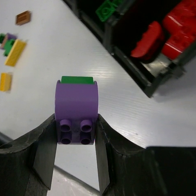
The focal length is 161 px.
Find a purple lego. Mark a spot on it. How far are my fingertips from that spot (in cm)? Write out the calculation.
Where the fingertips would meet: at (76, 117), depth ~ 14.9 cm
Purple lego: at (76, 107), depth ~ 12.0 cm
Forward = object depth - fingertip depth = 12.0 - 14.9 = -2.9 cm
Right of the fingertips ~ 0.1 cm
Down from the fingertips ~ -1.1 cm
Distance = sqrt(forward**2 + right**2 + down**2) = sqrt((-2.9)**2 + 0.1**2 + (-1.1)**2) = 3.1 cm
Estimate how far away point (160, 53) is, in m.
0.275
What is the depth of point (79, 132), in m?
0.132
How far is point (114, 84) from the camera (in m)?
0.323
